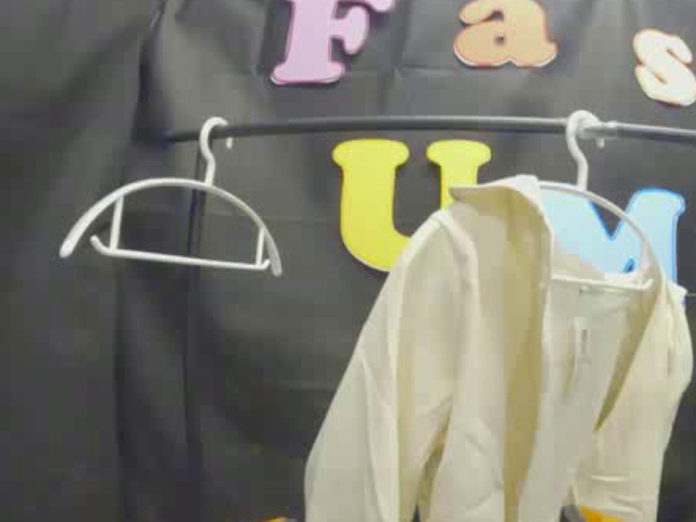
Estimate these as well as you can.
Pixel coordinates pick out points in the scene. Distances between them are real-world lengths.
distance from point [74, 284] to point [578, 55]:
1289 mm.
distance from camera to point [120, 98]:
1169 mm.
point [150, 322] depth:
1179 mm.
